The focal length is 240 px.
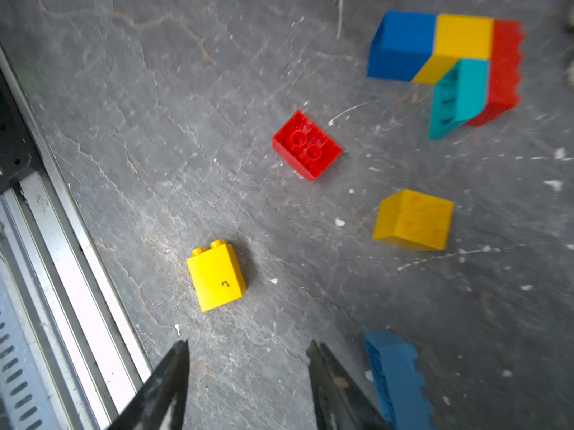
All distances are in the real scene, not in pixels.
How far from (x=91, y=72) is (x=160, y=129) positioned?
0.10m

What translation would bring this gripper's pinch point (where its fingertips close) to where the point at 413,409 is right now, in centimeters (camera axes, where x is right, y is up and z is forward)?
(8.6, -5.6, 6.0)

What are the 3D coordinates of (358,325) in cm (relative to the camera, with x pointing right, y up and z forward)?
(5.3, -8.0, 19.7)

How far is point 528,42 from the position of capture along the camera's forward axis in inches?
9.06

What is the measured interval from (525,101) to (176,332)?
33.3 cm

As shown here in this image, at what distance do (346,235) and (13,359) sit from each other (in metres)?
0.31

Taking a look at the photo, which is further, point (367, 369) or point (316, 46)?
point (316, 46)

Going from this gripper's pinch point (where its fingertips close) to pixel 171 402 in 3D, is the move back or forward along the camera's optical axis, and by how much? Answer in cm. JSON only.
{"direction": "back", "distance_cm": 2.2}

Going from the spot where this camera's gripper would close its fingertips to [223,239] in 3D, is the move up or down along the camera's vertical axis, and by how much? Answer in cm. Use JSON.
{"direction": "up", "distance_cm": 3.1}

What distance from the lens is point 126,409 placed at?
58mm

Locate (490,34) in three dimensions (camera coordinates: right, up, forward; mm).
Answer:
(141, 119, 194)

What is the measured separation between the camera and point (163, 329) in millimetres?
189

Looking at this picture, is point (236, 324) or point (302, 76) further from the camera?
point (302, 76)

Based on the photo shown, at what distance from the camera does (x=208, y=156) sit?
0.684ft

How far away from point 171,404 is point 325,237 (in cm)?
15.3

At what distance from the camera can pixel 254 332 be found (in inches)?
7.57

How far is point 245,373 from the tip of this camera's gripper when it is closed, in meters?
0.12

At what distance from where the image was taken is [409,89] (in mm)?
221

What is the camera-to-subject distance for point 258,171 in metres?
0.21

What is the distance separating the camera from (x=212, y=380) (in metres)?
0.19

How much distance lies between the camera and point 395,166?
213 millimetres

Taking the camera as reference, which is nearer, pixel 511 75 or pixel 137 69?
pixel 511 75

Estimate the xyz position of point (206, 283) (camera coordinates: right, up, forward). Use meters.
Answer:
(-0.059, -0.046, 0.165)

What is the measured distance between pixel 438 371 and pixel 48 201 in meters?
0.36

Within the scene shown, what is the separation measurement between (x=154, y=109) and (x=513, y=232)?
0.31m
